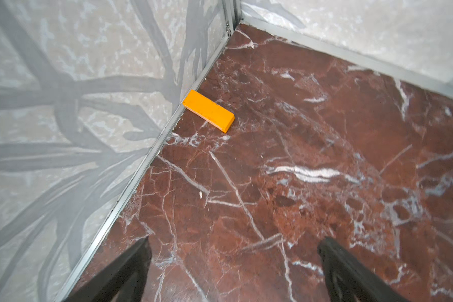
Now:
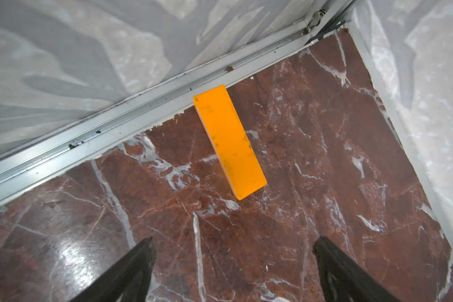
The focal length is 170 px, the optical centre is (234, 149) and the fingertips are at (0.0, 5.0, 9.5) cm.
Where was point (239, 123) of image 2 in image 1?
[209, 100]
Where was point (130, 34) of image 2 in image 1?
[148, 96]
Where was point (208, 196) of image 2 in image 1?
[212, 140]
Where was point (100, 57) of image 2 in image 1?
[142, 113]
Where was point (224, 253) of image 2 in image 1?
[234, 161]
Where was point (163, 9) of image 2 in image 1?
[154, 78]
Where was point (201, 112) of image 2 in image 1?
[188, 106]
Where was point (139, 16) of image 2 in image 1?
[147, 86]
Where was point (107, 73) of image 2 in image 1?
[147, 120]
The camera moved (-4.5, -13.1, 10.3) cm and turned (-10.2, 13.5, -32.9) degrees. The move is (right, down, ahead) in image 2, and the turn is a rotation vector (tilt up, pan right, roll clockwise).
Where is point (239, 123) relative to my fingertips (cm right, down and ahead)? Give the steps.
In image 1: (209, 100)
Lens distortion: small
Without the rotation = (209, 100) rotated by (10.2, -13.5, 32.9) degrees = (209, 45)
Shift in y = 45 - 123 = -78 px
Pixels from centre = 45 - 149 = -104 px
Depth = (focal length × move down - pixels from centre × move ahead) / shift = (170 × (-13.1) - (-104) × 10.3) / (-78) = (-2227 - (-1071.2)) / (-78) = -1155.8 / (-78) = 14.8 cm
Right of the camera = (x - centre x) × depth / focal length = (239 - 234) × 14.8 / 170 = 0.4 cm
Down from the camera = (y - centre y) × depth / focal length = (123 - 149) × 14.8 / 170 = -2.3 cm
From the fingertips = (right, down, depth) - fingertips = (0.4, -2.3, 14.8) - (0.0, 5.0, 9.5) = (0.4, -7.3, 5.3) cm
Is that point where the fingertips would close? no
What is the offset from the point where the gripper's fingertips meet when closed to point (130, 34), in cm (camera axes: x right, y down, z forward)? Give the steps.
In image 1: (148, 96)
Lens distortion: small
Without the rotation = (148, 96) rotated by (10.2, -13.5, 32.9) degrees = (146, -12)
Shift in y = -12 - 34 = -46 px
Pixels from centre = -12 - 149 = -161 px
Depth = (focal length × move down - pixels from centre × move ahead) / shift = (170 × (-13.1) - (-161) × 10.3) / (-46) = (-2227 - (-1658.3)) / (-46) = -568.7 / (-46) = 12.4 cm
Right of the camera ≈ -7.6 cm
Down from the camera ≈ -7.9 cm
From the fingertips = (right, down, depth) - fingertips = (-7.6, -7.9, 12.4) - (0.0, 5.0, 9.5) = (-7.6, -12.9, 2.9) cm
Is that point where the fingertips would close? no
